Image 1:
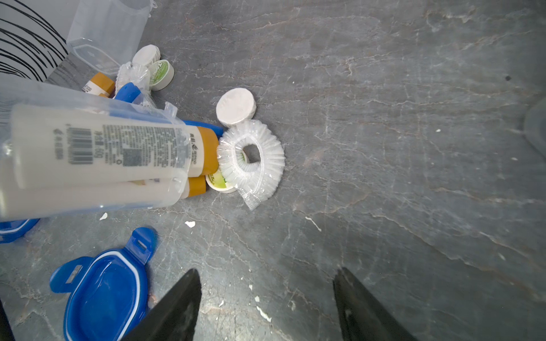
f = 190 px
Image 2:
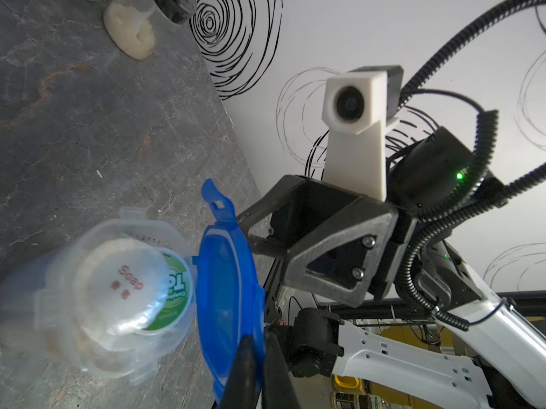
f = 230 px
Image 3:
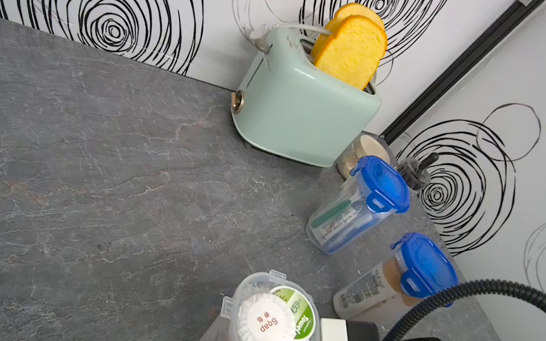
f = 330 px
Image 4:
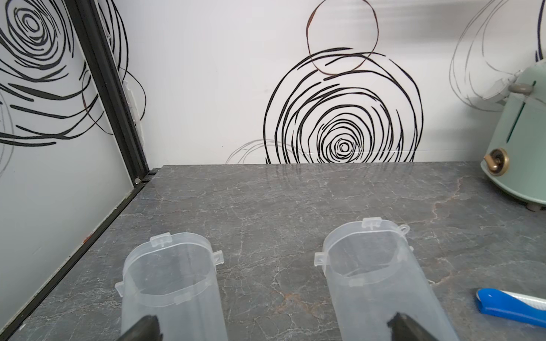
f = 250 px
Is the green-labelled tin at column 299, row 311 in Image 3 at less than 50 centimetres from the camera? yes
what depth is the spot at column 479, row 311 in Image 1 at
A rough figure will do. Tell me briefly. Somewhere near 11 centimetres.
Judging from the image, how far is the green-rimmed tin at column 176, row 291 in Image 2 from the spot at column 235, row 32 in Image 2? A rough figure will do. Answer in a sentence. The distance is about 56 centimetres.
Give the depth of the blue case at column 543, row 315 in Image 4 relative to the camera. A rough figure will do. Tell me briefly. 21 centimetres from the camera.
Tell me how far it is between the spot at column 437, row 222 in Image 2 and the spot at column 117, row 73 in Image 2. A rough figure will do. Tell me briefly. Close to 39 centimetres.
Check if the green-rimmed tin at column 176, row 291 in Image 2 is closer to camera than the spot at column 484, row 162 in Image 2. yes
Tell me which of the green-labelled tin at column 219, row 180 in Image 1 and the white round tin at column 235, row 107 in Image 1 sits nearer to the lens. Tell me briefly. Looks like the green-labelled tin.
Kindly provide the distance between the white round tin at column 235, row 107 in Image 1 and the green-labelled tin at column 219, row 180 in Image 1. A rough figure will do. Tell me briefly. Around 8 centimetres, point to point.
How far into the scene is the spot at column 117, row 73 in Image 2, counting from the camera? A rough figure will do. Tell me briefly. Close to 30 centimetres.
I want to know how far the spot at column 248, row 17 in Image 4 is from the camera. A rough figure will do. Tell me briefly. 43 centimetres, roughly.
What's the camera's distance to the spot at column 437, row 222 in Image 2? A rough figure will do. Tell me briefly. Around 18 centimetres.
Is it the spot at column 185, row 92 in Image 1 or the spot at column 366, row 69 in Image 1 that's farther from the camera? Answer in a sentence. The spot at column 185, row 92 in Image 1 is more distant.
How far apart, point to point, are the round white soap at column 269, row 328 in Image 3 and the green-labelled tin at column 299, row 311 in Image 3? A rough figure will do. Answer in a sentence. It's about 3 centimetres.
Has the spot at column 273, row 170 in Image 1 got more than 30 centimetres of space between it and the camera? no
